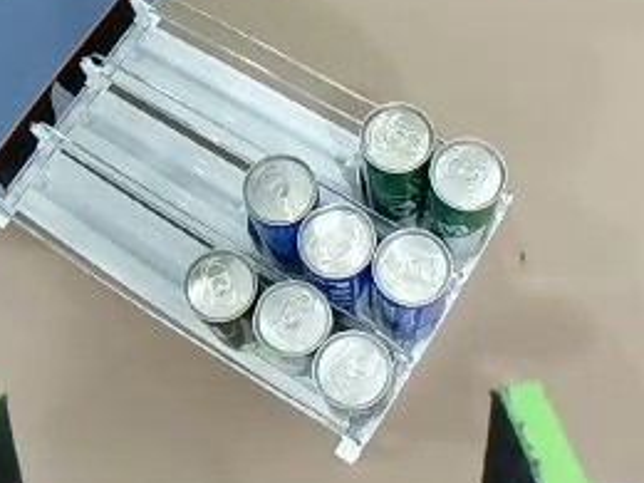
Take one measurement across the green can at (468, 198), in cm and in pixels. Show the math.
Real span ≈ 4.7 cm
Edge pixels: (429, 182), (493, 208)
Span in pixels = sqrt((493 - 429)^2 + (208 - 182)^2) = 69 px
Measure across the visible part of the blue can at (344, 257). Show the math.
Real span ≈ 4.5 cm
Edge pixels: (301, 251), (370, 262)
Span in pixels = sqrt((370 - 301)^2 + (262 - 251)^2) = 70 px
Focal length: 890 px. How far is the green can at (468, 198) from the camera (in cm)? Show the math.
Depth = focal length * real span / span in pixels = 890 * 4.7 / 69 = 60.6 cm
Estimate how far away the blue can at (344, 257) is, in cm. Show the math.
Depth = focal length * real span / span in pixels = 890 * 4.5 / 70 = 57.2 cm
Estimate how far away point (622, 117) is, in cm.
73.2
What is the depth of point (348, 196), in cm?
72.8
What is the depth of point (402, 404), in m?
0.664
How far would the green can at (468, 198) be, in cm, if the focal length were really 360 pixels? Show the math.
Depth = focal length * real span / span in pixels = 360 * 4.7 / 69 = 24.5 cm
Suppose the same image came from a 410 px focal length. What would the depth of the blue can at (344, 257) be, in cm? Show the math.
Depth = focal length * real span / span in pixels = 410 * 4.5 / 70 = 26.4 cm
